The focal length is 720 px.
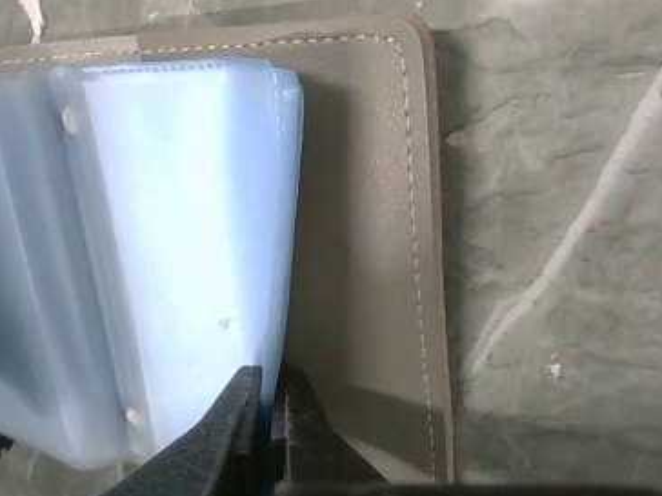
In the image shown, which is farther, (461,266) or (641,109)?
(461,266)

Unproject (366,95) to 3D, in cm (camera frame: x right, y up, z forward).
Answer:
(0.6, 2.5, 12.0)

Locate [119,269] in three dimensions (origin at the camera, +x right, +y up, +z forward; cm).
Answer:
(-4.7, -0.5, 15.7)

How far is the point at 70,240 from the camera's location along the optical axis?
157mm

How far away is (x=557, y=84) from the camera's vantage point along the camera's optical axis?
111 millimetres

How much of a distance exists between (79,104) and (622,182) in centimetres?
10.3

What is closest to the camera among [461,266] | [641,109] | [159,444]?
[641,109]

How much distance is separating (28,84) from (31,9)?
0.017 m

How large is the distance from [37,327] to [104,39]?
6.7cm

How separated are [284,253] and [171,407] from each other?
2.18 inches

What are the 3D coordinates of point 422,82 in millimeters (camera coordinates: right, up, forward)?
(14, 26, 116)

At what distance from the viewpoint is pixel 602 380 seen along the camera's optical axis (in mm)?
123

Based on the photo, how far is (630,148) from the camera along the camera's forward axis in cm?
10.9

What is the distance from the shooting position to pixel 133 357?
0.165m

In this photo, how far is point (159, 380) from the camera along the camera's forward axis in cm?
16.3

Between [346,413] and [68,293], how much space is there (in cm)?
6.9

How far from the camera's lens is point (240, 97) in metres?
0.125

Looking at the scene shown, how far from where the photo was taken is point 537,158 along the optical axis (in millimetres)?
115

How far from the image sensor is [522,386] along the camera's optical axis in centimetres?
13.0

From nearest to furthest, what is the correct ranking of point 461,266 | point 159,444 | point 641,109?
point 641,109 → point 461,266 → point 159,444

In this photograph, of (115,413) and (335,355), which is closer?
(335,355)

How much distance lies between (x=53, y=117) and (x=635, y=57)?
11.0cm

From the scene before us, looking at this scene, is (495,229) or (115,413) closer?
(495,229)
